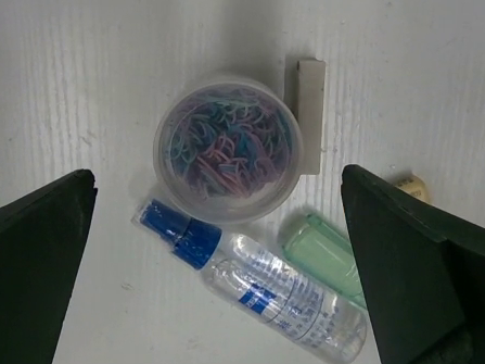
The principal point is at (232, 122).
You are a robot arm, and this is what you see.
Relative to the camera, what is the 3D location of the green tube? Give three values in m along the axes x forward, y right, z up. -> [0.220, 0.043, -0.064]
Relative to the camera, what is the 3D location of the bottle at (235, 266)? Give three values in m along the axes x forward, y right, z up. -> [0.209, 0.002, -0.070]
